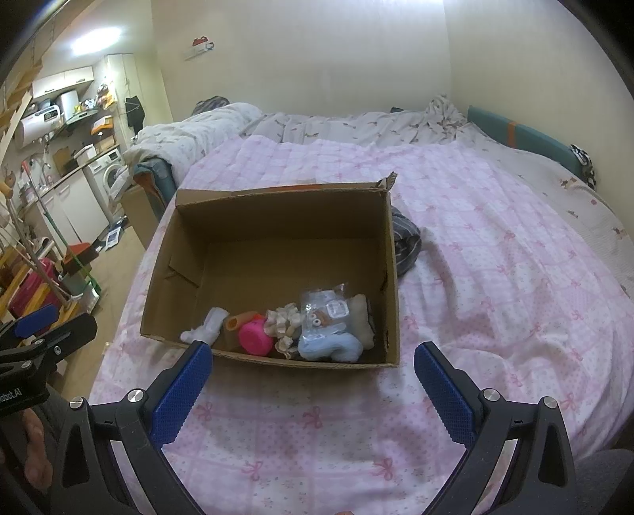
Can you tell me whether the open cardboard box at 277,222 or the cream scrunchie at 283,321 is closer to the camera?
The cream scrunchie.
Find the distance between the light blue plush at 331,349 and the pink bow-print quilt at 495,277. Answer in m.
Around 0.276 m.
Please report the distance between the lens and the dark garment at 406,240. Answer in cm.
Around 34.3 cm.
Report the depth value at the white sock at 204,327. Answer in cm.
Around 30.1 cm.
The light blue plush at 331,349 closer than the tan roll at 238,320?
Yep.
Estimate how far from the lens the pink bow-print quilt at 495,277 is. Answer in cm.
Around 29.8 cm.
